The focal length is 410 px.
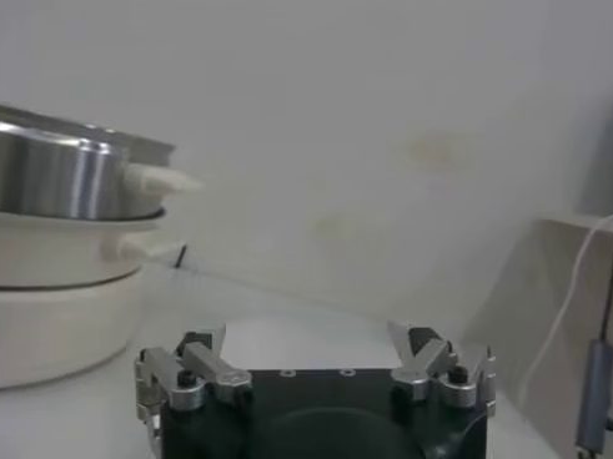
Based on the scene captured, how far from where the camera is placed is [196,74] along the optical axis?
70.8 centimetres

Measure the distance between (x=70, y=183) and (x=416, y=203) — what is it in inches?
22.17

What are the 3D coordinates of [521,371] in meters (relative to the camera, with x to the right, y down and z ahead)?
(0.393, 0.260, 0.760)

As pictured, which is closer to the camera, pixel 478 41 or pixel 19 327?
pixel 19 327

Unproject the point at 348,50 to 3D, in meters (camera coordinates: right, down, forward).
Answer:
(0.070, -0.299, 0.695)

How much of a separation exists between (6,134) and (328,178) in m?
0.52

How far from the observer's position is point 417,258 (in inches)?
29.10

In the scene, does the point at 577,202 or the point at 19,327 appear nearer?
the point at 19,327

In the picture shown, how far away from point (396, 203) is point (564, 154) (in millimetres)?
292

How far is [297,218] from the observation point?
734 millimetres

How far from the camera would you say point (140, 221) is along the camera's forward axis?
0.36m

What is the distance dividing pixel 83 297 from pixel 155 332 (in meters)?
0.17

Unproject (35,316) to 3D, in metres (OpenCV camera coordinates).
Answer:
(-0.206, 0.066, 0.300)

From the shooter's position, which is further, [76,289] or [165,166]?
[165,166]

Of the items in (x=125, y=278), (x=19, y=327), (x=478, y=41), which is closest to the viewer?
(x=19, y=327)

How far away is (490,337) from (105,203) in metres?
0.69

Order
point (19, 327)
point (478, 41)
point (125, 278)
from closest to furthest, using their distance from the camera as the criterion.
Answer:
point (19, 327)
point (125, 278)
point (478, 41)

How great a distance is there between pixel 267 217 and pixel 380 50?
0.34 m

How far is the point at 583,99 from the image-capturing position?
699 millimetres

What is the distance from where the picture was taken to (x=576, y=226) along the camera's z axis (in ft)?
2.04

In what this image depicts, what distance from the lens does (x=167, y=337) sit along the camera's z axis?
1.576ft

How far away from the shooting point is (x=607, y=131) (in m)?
0.71

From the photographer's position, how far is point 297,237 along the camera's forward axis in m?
0.74
